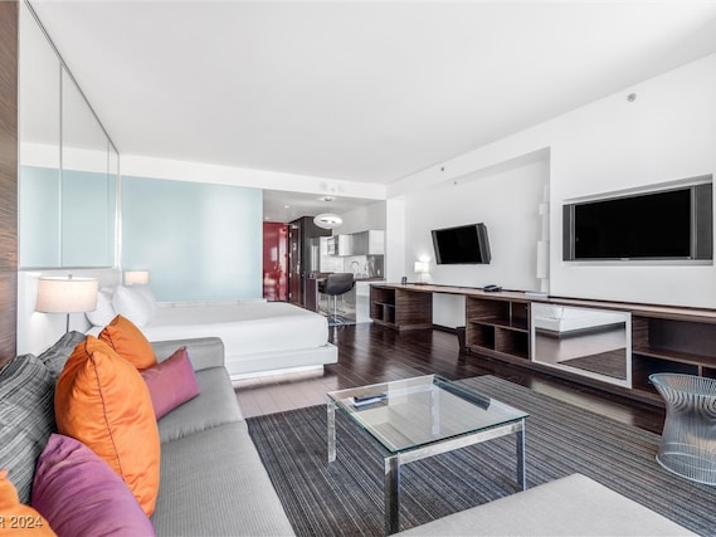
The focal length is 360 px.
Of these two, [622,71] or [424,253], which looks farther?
[424,253]

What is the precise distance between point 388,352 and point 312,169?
3116mm

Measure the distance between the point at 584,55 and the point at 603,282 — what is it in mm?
1948

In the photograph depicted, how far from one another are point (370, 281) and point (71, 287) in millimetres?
5151

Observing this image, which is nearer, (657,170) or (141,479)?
(141,479)

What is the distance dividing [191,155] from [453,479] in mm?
5037

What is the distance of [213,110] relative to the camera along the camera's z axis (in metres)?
3.64

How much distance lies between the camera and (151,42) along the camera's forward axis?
2583mm

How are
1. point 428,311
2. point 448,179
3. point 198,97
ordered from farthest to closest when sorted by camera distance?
point 428,311 > point 448,179 > point 198,97

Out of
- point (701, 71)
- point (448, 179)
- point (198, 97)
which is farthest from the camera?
point (448, 179)

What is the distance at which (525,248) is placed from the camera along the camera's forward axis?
4510 millimetres

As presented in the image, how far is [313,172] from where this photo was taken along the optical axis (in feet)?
19.7

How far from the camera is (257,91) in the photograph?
3232 millimetres

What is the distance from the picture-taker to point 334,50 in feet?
8.59

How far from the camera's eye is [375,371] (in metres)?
3.69

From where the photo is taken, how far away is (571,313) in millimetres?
3233

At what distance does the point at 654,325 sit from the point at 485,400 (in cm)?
191

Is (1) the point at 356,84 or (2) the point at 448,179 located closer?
(1) the point at 356,84

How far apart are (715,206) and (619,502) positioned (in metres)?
2.68

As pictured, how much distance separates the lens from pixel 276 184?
6019 mm

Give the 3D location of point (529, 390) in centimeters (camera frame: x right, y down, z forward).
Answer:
(148, 105, 306)

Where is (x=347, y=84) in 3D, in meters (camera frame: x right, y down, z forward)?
(-0.08, -1.57, 3.10)

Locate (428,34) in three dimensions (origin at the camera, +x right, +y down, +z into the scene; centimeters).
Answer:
(48, -158, 242)
